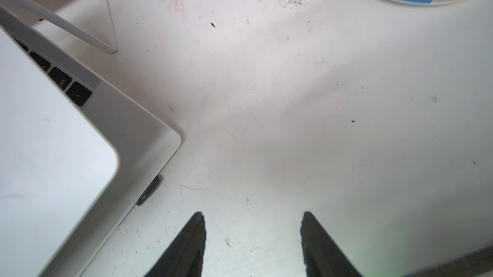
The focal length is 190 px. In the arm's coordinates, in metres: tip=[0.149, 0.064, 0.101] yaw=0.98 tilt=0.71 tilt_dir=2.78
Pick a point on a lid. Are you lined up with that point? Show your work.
Lid: at (43, 138)
Going straight down, the gripper lands at: (270, 192)
Gap right in the picture ≈ -0.121 m
Gap up in the picture ≈ 0.039 m
Picture right, in the arm's axes = (cos(yaw), sin(yaw)) = (cos(0.98), sin(0.98)) = (0.557, 0.830)
Picture up, in the arm's axes = (-sin(yaw), cos(yaw)) = (-0.830, 0.557)
Move = gap right × picture right + gap up × picture up = -0.121 × (0.557, 0.830) + 0.039 × (-0.830, 0.557) = (-0.100, -0.079) m
Target = tip + move = (0.149, 0.064) + (-0.100, -0.079) = (0.049, -0.015) m
Distance to move = √((-0.100)² + (-0.079)²) = 0.127 m
Lined up (within 0.02 m)? 0.127 ≥ 0.02, so no
